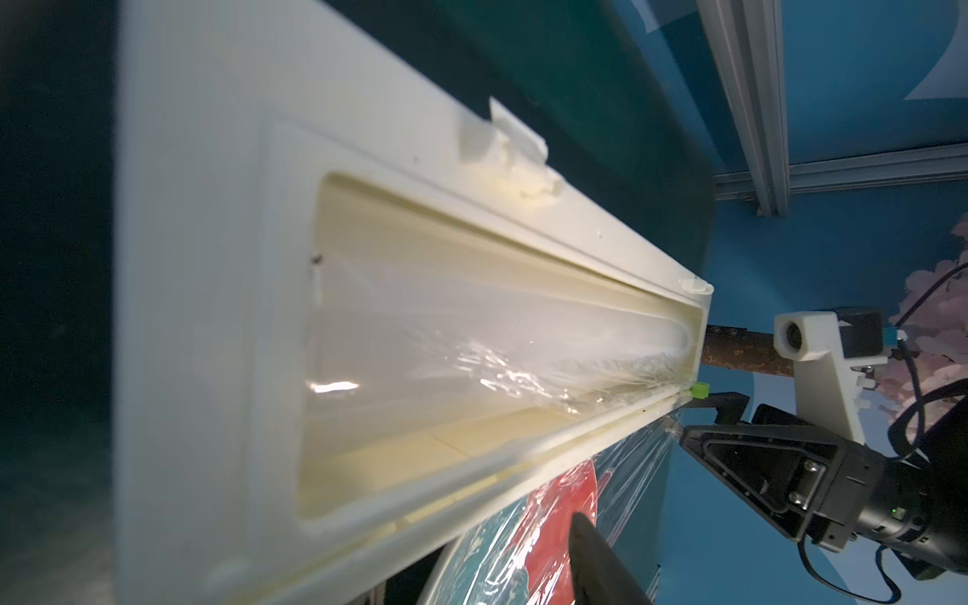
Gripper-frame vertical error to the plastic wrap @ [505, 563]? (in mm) Nudge it 153 mm down.
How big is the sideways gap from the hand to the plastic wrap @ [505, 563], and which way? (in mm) Looks like 18 mm right.
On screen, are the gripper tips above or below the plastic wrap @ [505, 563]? The gripper tips appear above the plastic wrap @ [505, 563] in the picture.
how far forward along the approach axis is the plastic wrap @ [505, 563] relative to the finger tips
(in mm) 73 mm in the pointing direction.
